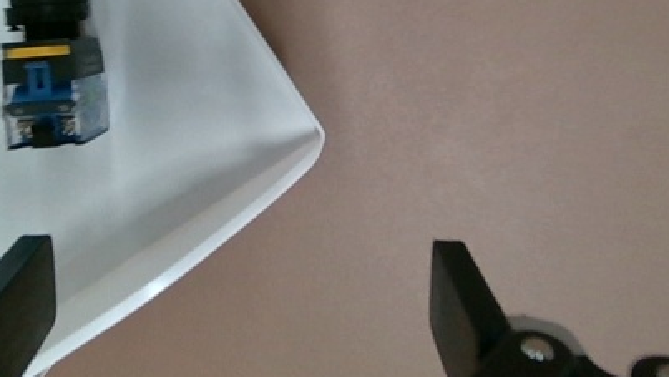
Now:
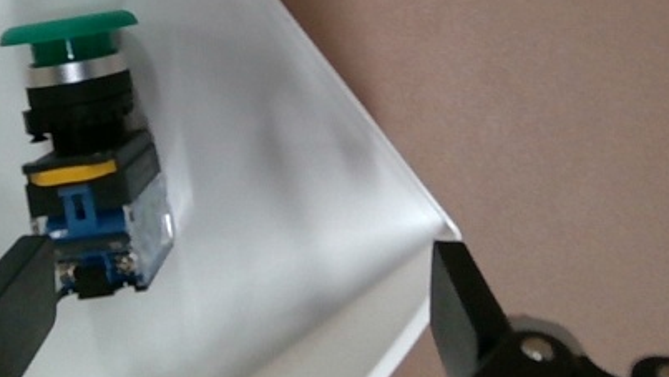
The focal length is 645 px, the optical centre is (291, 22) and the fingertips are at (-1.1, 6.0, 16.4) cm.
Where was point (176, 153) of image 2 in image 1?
[117, 61]
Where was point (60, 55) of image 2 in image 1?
out of view
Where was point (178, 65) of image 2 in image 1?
out of view
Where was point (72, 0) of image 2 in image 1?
out of view
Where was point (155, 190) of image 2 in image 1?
[98, 83]
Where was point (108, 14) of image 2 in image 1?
out of view
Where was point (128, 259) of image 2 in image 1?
[72, 122]
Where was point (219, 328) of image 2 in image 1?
[139, 194]
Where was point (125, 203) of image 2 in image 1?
[73, 78]
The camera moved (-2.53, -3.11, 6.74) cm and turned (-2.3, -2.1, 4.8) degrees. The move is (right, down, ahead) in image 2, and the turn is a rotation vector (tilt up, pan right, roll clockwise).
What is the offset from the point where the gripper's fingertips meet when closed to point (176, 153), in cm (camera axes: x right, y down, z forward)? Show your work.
In image 1: (117, 61)
Lens distortion: small
Without the rotation = (117, 61) rotated by (2.3, 2.1, -4.8) degrees = (145, 48)
Disparity in y = 48 - 153 = -105 px
Pixels from centre = 48 - 22 = 26 px
Depth = (focal length * move down - pixels from centre * move ahead) / disparity = (645 * (-3.11) - 26 * 6.74) / (-105) = (-2005.95 - 175.24) / (-105) = -2181.19 / (-105) = 20.8 cm
Right of the camera = (x - centre x) * depth / focal length = (176 - 291) * 20.8 / 645 = -3.7 cm
Down from the camera = (y - centre y) * depth / focal length = (153 - 22) * 20.8 / 645 = 4.2 cm
From the fingertips = (right, down, depth) - fingertips = (-3.7, 4.2, 20.8) - (-1.1, 6.0, 16.4) = (-2.6, -1.8, 4.4) cm
Would closing now pinch that exact spot? no
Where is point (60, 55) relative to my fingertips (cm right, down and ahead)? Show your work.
In image 1: out of view, so can't triangulate
Depth by eye ≈ 17.7 cm
Right of the camera = (x - centre x) * depth / focal length = (60 - 291) * 17.7 / 645 = -6.3 cm
Down from the camera = (y - centre y) * depth / focal length = (55 - 22) * 17.7 / 645 = 0.9 cm
From the fingertips = (right, down, depth) - fingertips = (-6.3, 0.9, 17.7) - (-1.1, 6.0, 16.4) = (-5.2, -5.1, 1.3) cm
Would closing now pinch that exact spot? no
